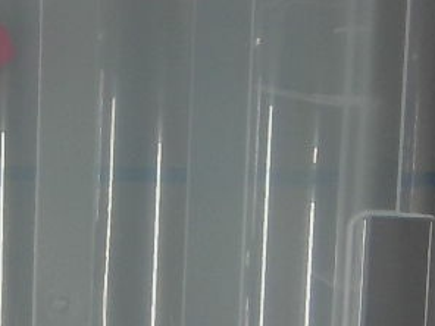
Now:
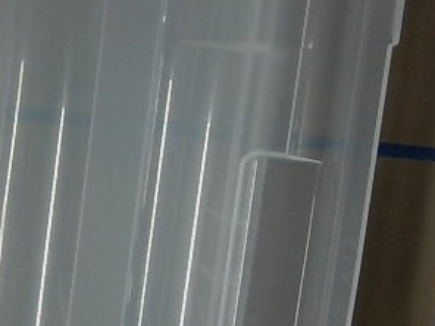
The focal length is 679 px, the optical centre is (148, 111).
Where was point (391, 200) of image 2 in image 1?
out of view
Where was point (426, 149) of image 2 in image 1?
out of view
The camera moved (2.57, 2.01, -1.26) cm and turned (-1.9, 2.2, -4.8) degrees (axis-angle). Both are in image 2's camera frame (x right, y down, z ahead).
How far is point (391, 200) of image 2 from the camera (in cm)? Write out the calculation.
In image 1: out of view, so can't triangulate
Estimated depth: about 48.3 cm
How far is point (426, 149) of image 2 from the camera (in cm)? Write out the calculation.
In image 1: out of view, so can't triangulate
Estimated depth: about 48.0 cm
